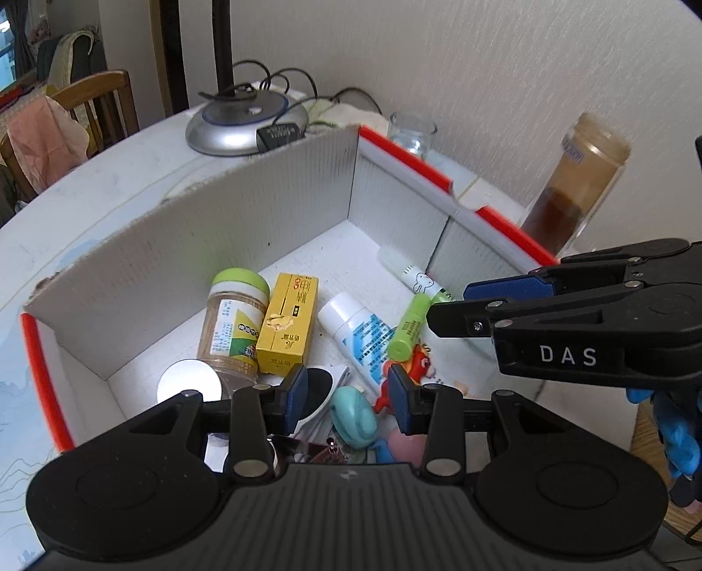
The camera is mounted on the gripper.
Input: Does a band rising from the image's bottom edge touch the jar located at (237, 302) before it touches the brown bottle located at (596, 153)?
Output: Yes.
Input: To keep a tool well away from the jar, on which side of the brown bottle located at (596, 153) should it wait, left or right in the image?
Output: Right.
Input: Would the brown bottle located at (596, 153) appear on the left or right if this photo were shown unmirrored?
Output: Right.
